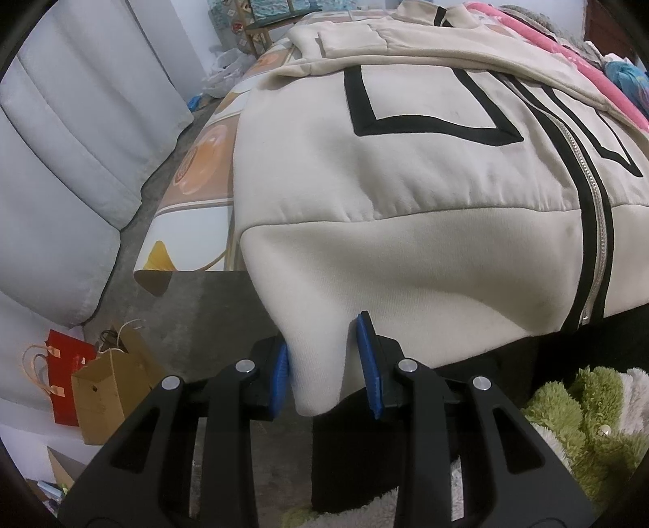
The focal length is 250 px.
Query: Tell me if the surface at (456,390) is farther away than the cream zip-up jacket at (405,170). Write 1 for yes and 0 for no.
Result: 0
Query: How far into the scene is the patterned glossy mat at (190,227), counting from the camera? Reply in plain English.
Result: Measured from the camera, the patterned glossy mat at (190,227) is 14.4 cm away.
Query: Tell me how far into the scene the surface at (331,291) sits, measured from the camera. Reply in plain English.
Result: In camera coordinates, the surface at (331,291) has a depth of 11.3 cm.
Query: Tell me how far into the scene the surface at (422,185) sits, measured from the camera. Reply in plain English.
Result: Measured from the camera, the surface at (422,185) is 11.1 cm away.
Query: How far does the patterned glossy mat at (190,227) sit from the cream zip-up jacket at (405,170)? Reply in plain English.
Result: The real-world distance between the cream zip-up jacket at (405,170) and the patterned glossy mat at (190,227) is approximately 13.3 cm.
Query: How far is the surface at (244,66) from where the picture was taken? Reply in plain English.
Result: From the lens, the surface at (244,66) is about 120.4 cm away.
